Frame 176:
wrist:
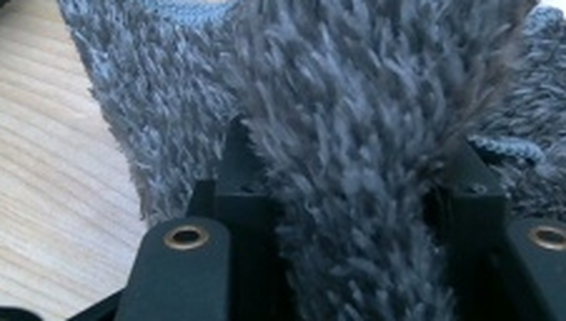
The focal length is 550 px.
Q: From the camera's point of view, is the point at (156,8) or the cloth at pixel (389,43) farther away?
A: the point at (156,8)
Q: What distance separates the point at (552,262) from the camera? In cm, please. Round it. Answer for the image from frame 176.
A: approx. 7 centimeters
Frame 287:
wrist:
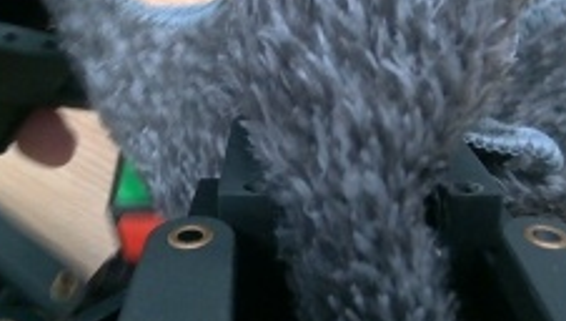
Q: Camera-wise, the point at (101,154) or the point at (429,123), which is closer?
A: the point at (429,123)
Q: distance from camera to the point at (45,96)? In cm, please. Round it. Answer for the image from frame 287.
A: approx. 16 centimeters
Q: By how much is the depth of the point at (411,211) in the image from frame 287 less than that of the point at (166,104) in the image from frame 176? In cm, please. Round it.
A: 5 centimeters
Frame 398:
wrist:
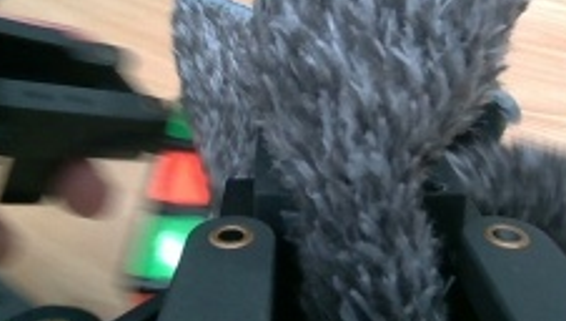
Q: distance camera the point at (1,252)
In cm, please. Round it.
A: approx. 17 centimeters
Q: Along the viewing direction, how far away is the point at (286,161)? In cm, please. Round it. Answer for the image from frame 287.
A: approx. 8 centimeters
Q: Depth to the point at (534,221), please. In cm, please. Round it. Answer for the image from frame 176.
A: approx. 8 centimeters
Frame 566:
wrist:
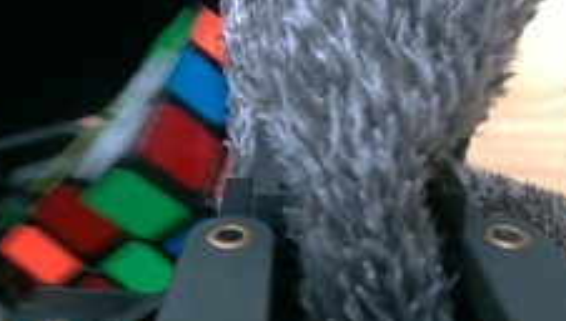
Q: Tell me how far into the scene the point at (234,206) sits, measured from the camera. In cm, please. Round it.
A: approx. 8 centimeters
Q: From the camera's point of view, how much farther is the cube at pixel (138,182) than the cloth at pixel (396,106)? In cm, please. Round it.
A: approx. 4 centimeters
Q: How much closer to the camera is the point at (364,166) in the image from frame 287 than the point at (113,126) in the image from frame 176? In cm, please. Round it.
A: 6 centimeters
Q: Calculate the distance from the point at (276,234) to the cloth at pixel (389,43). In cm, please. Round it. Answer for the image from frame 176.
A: approx. 3 centimeters
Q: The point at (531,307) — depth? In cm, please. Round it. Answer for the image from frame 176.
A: approx. 6 centimeters
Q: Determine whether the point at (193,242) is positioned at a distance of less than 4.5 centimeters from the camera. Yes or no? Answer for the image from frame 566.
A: no
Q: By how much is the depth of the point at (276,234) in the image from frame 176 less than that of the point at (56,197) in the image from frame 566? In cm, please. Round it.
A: 3 centimeters
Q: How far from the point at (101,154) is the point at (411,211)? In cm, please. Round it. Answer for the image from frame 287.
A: approx. 23 centimeters
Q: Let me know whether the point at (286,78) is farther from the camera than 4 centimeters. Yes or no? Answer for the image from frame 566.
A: yes
